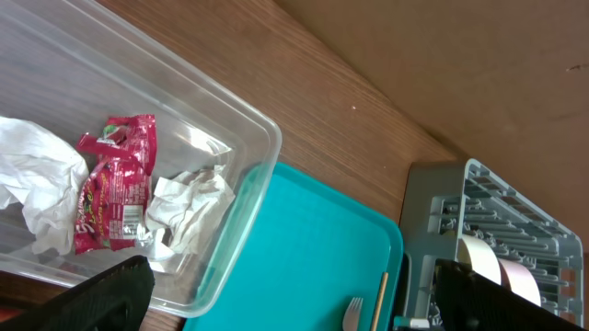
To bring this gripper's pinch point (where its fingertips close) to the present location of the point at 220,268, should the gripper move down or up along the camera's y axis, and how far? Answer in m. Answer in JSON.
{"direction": "down", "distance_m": 0.056}

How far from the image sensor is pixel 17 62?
273 millimetres

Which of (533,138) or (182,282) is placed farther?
(533,138)

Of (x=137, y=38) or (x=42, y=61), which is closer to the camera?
(x=137, y=38)

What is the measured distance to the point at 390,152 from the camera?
53.0 centimetres

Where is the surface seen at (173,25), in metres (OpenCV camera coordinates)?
(-0.147, -0.171, 0.358)

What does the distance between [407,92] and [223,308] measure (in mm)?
434

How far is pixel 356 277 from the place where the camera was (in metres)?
0.453

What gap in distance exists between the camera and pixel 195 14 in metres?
0.373

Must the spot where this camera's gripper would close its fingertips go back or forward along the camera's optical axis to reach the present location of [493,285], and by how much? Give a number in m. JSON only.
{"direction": "back", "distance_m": 0.021}

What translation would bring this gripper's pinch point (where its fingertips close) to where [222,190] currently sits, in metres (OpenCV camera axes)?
(-0.073, -0.009, 0.208)

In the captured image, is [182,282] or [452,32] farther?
[452,32]

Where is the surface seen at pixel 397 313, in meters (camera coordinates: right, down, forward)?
(0.158, 0.230, 0.462)

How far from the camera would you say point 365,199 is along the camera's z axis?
0.485 meters

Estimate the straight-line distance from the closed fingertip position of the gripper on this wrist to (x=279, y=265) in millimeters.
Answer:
310

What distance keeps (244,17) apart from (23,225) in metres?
0.340

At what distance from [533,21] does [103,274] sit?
44.6 cm

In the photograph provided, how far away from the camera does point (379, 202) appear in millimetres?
501

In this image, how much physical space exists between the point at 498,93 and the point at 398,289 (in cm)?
33.5

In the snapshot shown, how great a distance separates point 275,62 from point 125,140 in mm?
231

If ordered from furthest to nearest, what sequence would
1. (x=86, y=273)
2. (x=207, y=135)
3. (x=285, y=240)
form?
(x=285, y=240) > (x=207, y=135) > (x=86, y=273)

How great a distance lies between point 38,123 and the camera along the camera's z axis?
0.277 meters

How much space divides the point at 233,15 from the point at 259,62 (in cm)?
7.0

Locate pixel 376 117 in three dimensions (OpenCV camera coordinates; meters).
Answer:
(0.142, -0.086, 0.521)

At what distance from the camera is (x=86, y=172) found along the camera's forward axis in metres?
0.267

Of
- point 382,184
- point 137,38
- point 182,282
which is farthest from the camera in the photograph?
point 382,184

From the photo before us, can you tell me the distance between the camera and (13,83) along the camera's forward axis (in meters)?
0.271
